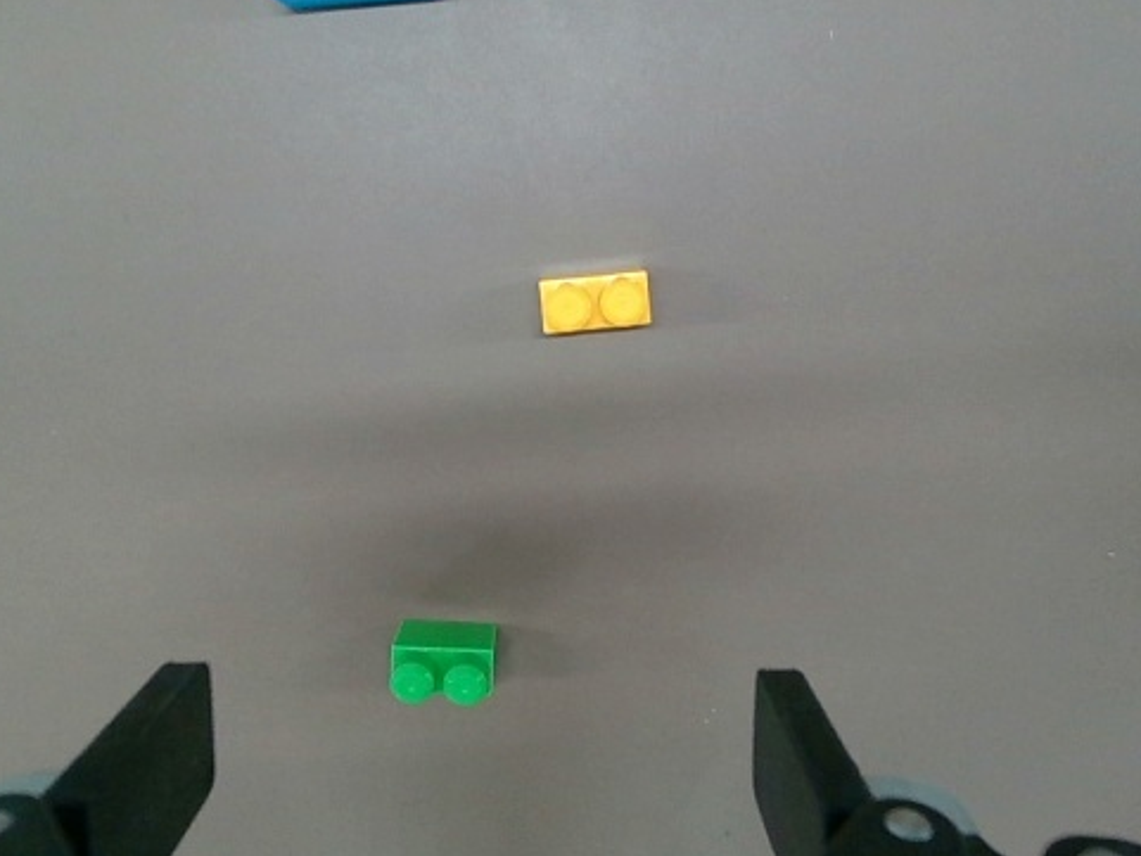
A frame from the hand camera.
Q1. Is the green brick at (447,660) small enough across to fit between gripper fingers set to 0.071 meters? True or false?
A1. true

Q2. For the green brick at (447,660) to reach the location of the yellow block at (589,304), what distances along the camera's left/right, up/down and forward/back are needed? Give it in meters.
A2. right 0.085, up 0.216 and back 0.032

